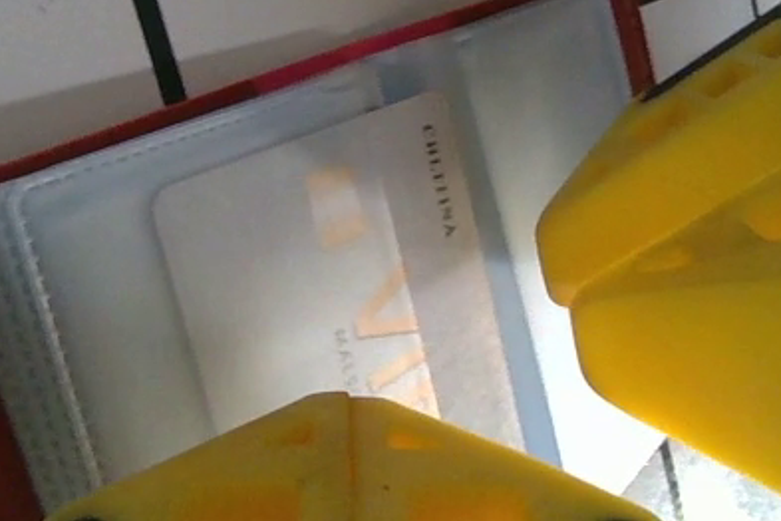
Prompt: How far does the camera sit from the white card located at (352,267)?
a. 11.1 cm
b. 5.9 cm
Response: a.

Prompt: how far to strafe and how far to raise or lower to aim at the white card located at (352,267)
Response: 0.2 cm to the right / 0.8 cm up

